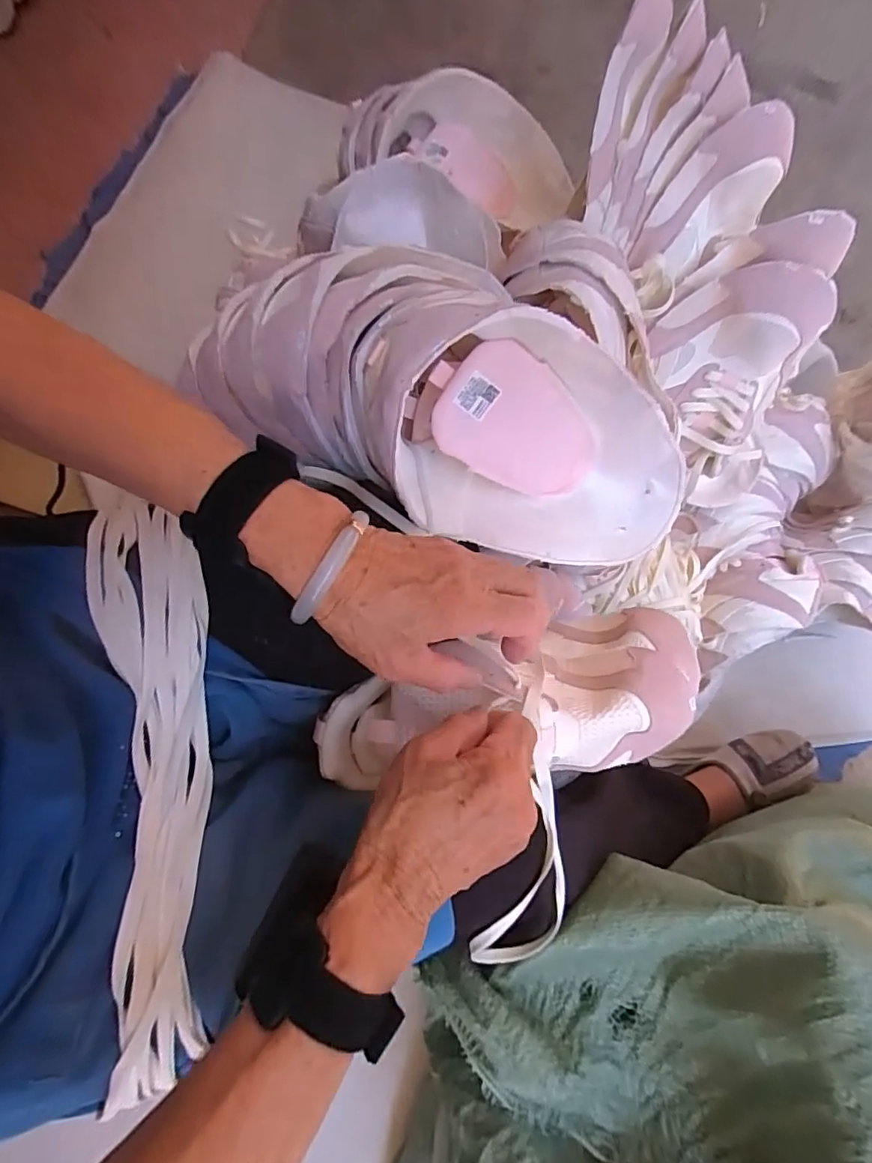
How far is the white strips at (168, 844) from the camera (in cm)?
32.8
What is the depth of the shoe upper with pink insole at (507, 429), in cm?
35.4
